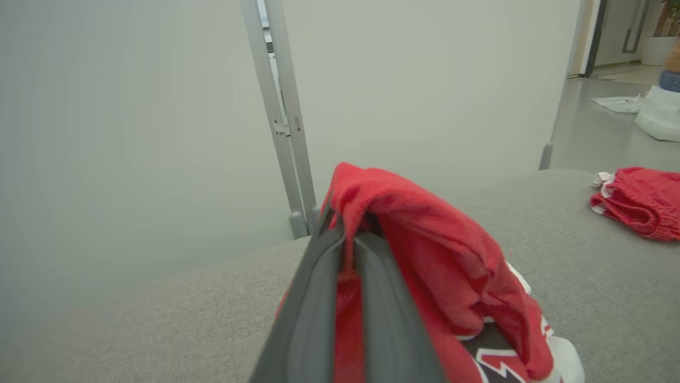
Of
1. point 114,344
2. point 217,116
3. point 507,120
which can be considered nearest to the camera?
point 114,344

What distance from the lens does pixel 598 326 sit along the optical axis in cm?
24.4

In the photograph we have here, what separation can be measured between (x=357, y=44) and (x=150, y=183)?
58.8 centimetres

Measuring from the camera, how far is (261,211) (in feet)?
2.348

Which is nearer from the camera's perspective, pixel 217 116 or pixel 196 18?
pixel 196 18

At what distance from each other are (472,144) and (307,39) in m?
0.622

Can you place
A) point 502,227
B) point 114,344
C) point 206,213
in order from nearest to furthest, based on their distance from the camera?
point 114,344 → point 502,227 → point 206,213

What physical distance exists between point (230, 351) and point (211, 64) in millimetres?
530

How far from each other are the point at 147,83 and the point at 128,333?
1.520 feet

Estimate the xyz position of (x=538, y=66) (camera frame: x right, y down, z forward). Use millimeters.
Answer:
(654, -384, 829)

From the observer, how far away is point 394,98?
70.6cm

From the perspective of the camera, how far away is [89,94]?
1.612 feet

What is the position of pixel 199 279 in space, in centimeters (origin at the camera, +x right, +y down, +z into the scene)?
(-20.5, 14.0, 37.5)

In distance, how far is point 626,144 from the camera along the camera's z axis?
147.7 centimetres

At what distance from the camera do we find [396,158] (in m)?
0.786

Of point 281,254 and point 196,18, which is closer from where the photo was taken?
point 281,254

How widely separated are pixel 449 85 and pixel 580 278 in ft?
1.968

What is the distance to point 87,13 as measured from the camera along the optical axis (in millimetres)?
441

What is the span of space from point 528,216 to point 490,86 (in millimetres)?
547

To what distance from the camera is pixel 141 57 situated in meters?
0.495

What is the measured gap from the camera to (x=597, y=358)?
219 mm

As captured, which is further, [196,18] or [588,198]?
[196,18]

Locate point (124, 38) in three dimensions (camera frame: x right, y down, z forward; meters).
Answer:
(-0.411, -0.276, 0.475)
